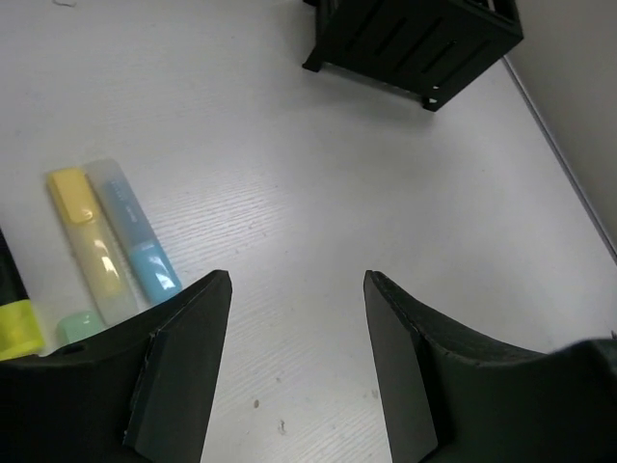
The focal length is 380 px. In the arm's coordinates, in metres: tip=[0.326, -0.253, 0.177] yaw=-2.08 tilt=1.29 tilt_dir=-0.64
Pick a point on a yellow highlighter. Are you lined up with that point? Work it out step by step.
Yellow highlighter: pixel (78, 207)
Spot straight below the gripper: (216, 330)
Gap right in the image: about -0.106 m
Gap up in the image: about 0.076 m
Image right, in the arm's axes = (cos(yaw), sin(yaw)) = (cos(-2.08), sin(-2.08)) = (-0.487, -0.873)
Image up, in the arm's axes = (-sin(yaw), cos(yaw)) = (0.873, -0.487)
Move = gap right * image right + gap up * image up = -0.106 * (-0.487, -0.873) + 0.076 * (0.873, -0.487) = (0.118, 0.056) m
Target = tip + move = (0.326, -0.253) + (0.118, 0.056) = (0.444, -0.197) m
Distance to move = sqrt(0.118^2 + 0.056^2) = 0.131 m
Lined up (within 0.02 m)? 0.131 >= 0.02, so no
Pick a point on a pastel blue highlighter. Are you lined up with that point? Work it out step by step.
Pastel blue highlighter: pixel (152, 269)
Spot straight below the gripper: (216, 330)
Gap right in the image: about -0.052 m
Gap up in the image: about 0.037 m
Image right, in the arm's axes = (cos(yaw), sin(yaw)) = (cos(-2.08), sin(-2.08)) = (-0.487, -0.873)
Image up, in the arm's axes = (-sin(yaw), cos(yaw)) = (0.873, -0.487)
Move = gap right * image right + gap up * image up = -0.052 * (-0.487, -0.873) + 0.037 * (0.873, -0.487) = (0.058, 0.027) m
Target = tip + move = (0.326, -0.253) + (0.058, 0.027) = (0.384, -0.226) m
Distance to move = sqrt(0.058^2 + 0.027^2) = 0.064 m
Lined up (within 0.02 m)? 0.064 >= 0.02, so no
